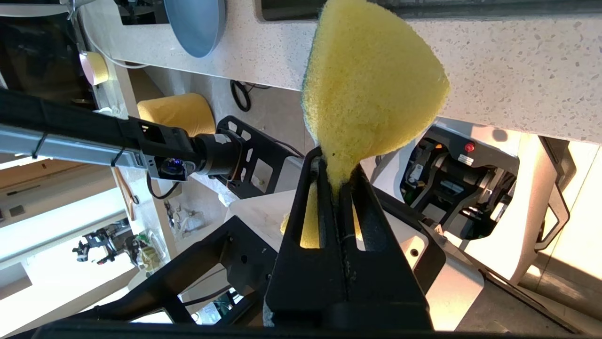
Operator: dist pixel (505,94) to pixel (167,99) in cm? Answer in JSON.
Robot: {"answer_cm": 224.7}
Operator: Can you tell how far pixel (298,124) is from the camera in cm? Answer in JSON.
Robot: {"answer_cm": 177.2}
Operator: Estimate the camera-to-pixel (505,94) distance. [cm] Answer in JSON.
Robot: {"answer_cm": 29.1}
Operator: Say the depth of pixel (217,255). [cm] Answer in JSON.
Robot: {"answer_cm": 31.0}
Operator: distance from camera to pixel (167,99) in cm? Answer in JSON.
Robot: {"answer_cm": 217.2}
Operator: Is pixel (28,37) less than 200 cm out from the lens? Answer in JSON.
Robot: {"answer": true}
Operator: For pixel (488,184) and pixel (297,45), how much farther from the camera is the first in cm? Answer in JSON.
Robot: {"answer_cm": 54.1}
